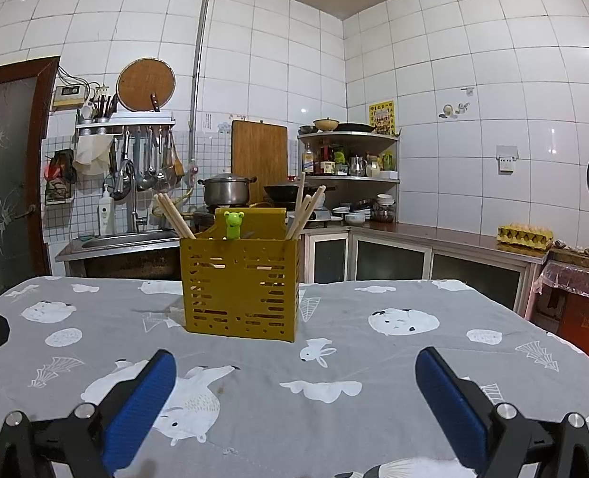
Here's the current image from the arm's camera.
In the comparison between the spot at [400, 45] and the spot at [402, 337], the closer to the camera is the spot at [402, 337].
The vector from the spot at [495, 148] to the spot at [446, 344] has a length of 1655 millimetres.
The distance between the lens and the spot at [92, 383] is 226 millimetres.
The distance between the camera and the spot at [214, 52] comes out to 1651 millimetres.
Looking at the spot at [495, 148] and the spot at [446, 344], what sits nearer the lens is the spot at [446, 344].
